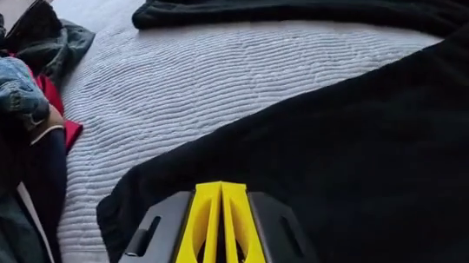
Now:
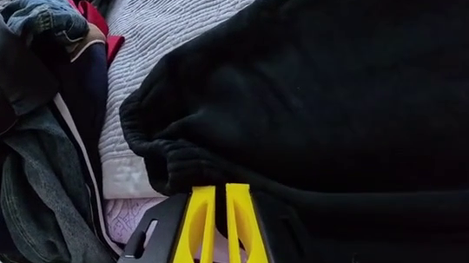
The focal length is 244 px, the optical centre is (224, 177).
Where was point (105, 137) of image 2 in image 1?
[65, 228]
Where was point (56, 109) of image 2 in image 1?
[19, 198]
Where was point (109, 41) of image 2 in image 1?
[68, 127]
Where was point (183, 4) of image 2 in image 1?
[145, 108]
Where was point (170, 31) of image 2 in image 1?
[134, 136]
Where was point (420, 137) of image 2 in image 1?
[339, 246]
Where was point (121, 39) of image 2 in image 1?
[79, 127]
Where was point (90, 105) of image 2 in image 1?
[50, 194]
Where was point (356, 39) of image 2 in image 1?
[295, 173]
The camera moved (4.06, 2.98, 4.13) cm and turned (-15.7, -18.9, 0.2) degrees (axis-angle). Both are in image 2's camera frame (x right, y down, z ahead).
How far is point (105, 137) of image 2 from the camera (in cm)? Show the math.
Match in image 1: (65, 228)
Lens distortion: too large to triangulate
Depth by eye ≈ 25.6 cm
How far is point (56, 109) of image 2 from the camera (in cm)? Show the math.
Match in image 1: (19, 198)
Lens distortion: too large to triangulate
Depth by eye ≈ 22.1 cm
